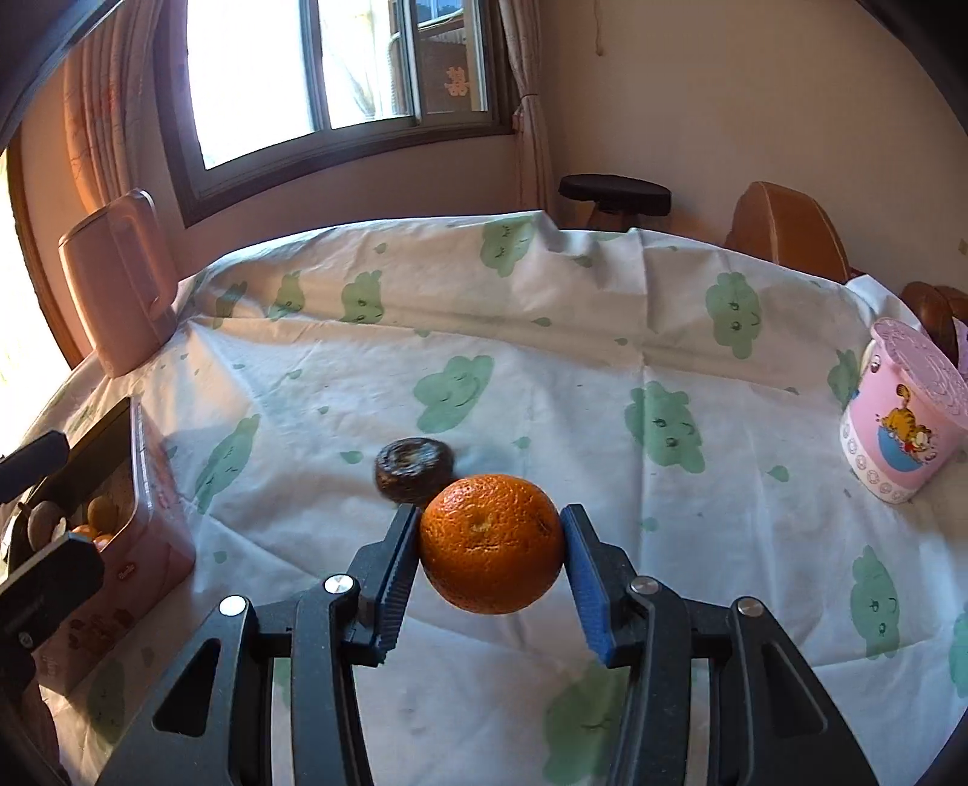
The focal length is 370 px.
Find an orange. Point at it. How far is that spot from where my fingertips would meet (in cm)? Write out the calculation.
Where the fingertips would meet: at (491, 518), depth ≈ 12.9 cm
Orange: at (492, 539), depth ≈ 9.7 cm
Ahead = object depth − fingertip depth = 9.7 − 12.9 = -3.2 cm
Right of the fingertips ≈ 0.0 cm
Down from the fingertips ≈ -0.3 cm
Straight-line distance = √(ahead² + right² + down²) = √((-3.2)² + 0.0² + (-0.3)²) = 3.2 cm
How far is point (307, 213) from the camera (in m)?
1.065
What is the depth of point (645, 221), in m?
1.903
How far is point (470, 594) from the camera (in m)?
0.095
